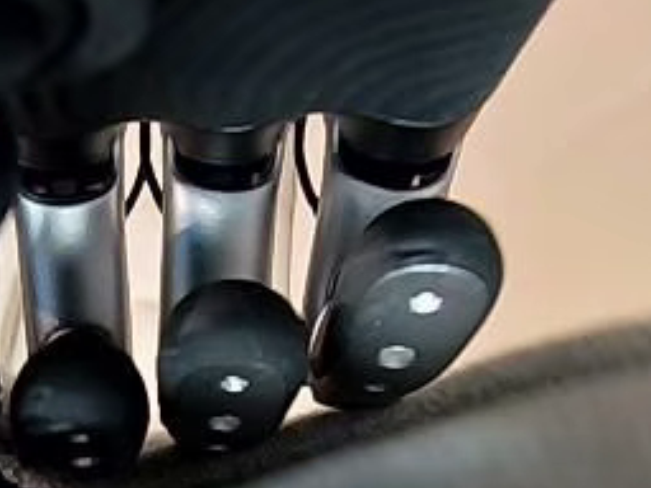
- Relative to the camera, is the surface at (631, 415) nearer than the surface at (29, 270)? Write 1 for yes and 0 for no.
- 1
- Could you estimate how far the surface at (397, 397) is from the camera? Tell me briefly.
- Somewhere near 4.5 in.
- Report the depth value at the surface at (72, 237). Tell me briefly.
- Roughly 4.5 in.
